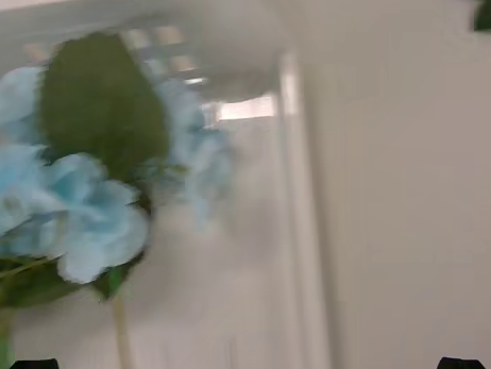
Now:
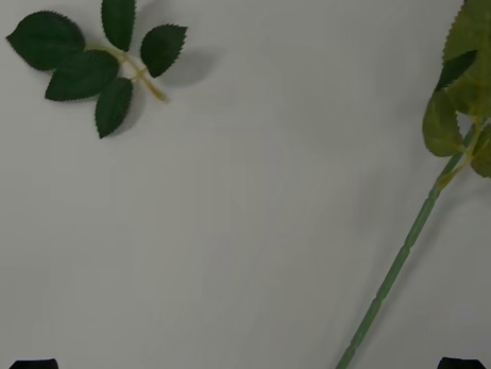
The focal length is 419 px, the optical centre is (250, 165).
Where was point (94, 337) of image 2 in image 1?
[415, 179]
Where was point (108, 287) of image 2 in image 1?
[441, 147]
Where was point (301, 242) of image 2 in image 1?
out of view
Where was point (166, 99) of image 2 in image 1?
out of view
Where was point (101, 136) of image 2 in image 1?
[474, 30]
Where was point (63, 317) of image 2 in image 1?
[393, 154]
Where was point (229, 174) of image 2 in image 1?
out of view
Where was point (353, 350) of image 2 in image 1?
out of view
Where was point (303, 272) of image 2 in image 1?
out of view
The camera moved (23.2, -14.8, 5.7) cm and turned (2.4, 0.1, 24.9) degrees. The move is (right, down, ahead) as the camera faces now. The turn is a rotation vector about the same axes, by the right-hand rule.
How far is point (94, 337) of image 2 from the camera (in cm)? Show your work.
Same point in image 1: (415, 179)
Lens distortion: small
With the camera's turn undone = (415, 179) rotated by (-2.4, -0.1, -24.9) degrees = (408, 125)
Shift in x = 408 - 94 = 314 px
Pixels from centre = 408 - 250 = 158 px
Depth = (focal length * move right - pixels from centre * move ahead) / shift = (419 * 23.2 - 158 * 5.7) / 314 = (9720.8 - 900.6) / 314 = 8820.2 / 314 = 28.1 cm
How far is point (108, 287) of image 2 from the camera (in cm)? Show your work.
Same point in image 1: (441, 147)
Lens distortion: small
With the camera's turn undone = (441, 147) rotated by (-2.4, -0.1, -24.9) degrees = (418, 86)
Shift in x = 418 - 108 = 310 px
Pixels from centre = 418 - 250 = 168 px
Depth = (focal length * move right - pixels from centre * move ahead) / shift = (419 * 23.2 - 168 * 5.7) / 310 = (9720.8 - 957.6) / 310 = 8763.2 / 310 = 28.3 cm
